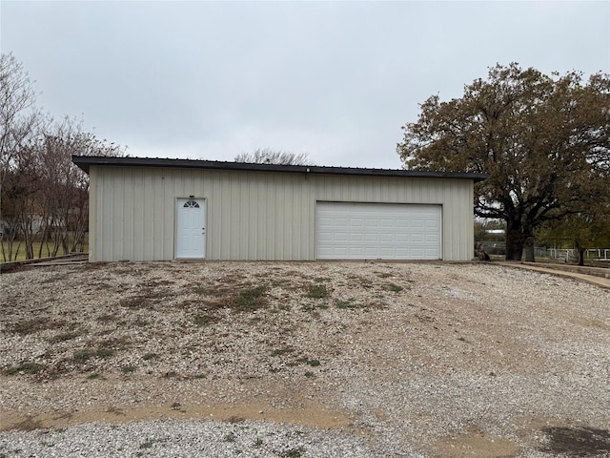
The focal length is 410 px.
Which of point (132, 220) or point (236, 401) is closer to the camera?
point (236, 401)

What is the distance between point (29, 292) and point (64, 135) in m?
10.1

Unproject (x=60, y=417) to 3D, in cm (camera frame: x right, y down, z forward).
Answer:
(-203, 156, 344)

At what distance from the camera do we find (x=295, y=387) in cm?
414

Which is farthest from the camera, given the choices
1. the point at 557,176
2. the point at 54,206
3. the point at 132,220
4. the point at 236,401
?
the point at 557,176

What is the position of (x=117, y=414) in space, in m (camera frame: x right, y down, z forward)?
(-1.58, 1.57, 3.50)

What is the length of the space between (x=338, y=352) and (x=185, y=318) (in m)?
2.36

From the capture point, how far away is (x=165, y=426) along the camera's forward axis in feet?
10.7

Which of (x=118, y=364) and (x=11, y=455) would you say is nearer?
(x=11, y=455)

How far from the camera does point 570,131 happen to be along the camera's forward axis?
631 inches

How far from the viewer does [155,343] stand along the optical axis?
5.17 meters

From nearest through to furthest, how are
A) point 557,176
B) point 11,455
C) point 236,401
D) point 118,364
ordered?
point 11,455 < point 236,401 < point 118,364 < point 557,176

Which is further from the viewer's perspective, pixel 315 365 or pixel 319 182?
pixel 319 182

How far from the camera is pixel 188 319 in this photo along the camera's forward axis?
19.6 ft

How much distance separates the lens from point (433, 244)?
12852 millimetres

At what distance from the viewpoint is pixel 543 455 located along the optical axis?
9.73 ft

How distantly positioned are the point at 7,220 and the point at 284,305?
12.4 metres

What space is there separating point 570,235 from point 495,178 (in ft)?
28.6

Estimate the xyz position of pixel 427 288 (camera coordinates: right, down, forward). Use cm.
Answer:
(243, 118, 821)

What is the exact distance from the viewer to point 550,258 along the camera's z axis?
3394 cm

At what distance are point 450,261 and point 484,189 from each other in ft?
23.3

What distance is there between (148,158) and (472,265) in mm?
9585

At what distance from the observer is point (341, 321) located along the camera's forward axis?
609 centimetres
